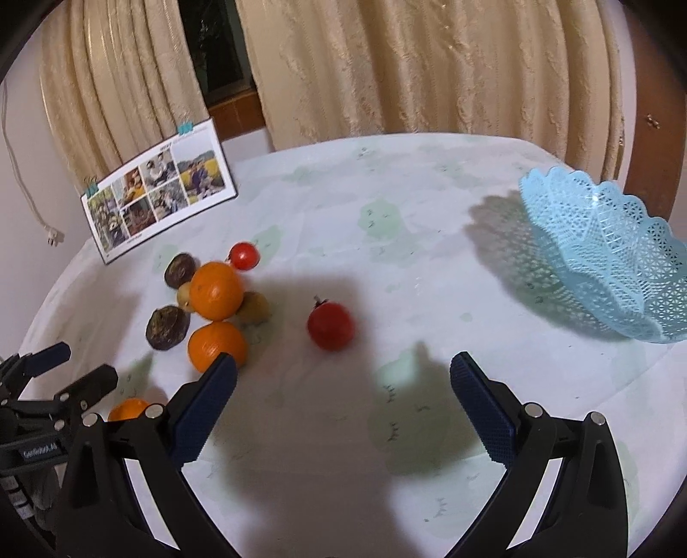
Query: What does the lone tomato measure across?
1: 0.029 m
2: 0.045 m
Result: 1
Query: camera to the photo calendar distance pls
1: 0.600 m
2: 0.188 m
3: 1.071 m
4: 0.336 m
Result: 4
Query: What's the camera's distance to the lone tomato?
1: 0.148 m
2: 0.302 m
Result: 1
